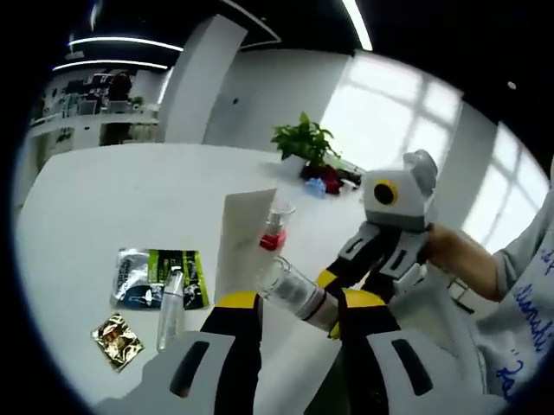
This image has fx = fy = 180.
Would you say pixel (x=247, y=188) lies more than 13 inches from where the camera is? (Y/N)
Y
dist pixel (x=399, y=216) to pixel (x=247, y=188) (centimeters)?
About 57.6 centimeters
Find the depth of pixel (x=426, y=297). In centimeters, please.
About 20.3 centimeters
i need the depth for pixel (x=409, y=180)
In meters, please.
About 0.143 meters
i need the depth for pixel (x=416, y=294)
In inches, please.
About 8.8 inches
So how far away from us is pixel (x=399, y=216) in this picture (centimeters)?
About 16.5 centimeters
